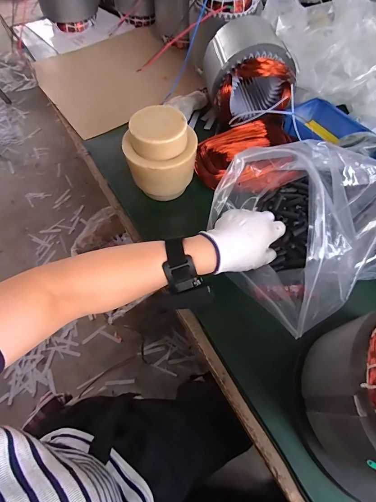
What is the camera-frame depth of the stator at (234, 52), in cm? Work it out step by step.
Opposite edges: (203, 79), (290, 53)
Physical span parallel to the image plane ≈ 17.6 cm
Apparent span = sqrt((290 - 203)^2 + (79 - 53)^2) = 91 px
Focal length ≈ 270 px
Distance = focal length * physical span / apparent span = 270 * 17.6 / 91 = 52.2 cm
